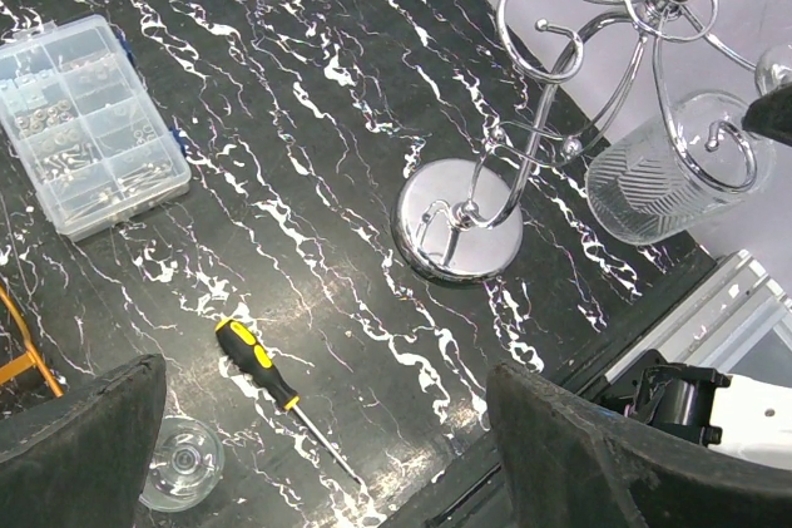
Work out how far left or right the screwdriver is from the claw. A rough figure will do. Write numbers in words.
nine centimetres left
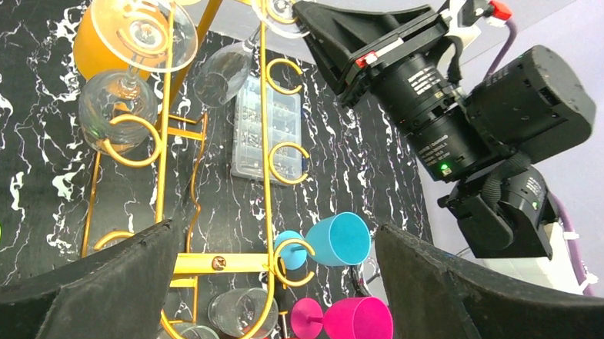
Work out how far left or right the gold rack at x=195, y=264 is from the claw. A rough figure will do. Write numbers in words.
five centimetres left
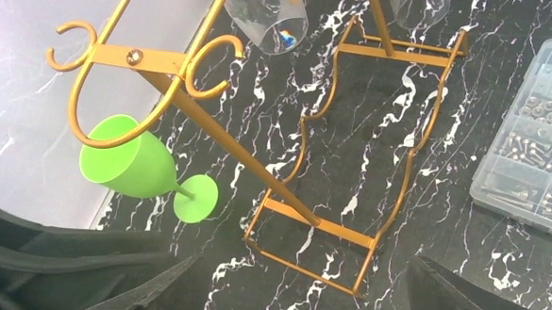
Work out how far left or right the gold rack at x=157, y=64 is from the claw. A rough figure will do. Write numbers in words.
seven centimetres left
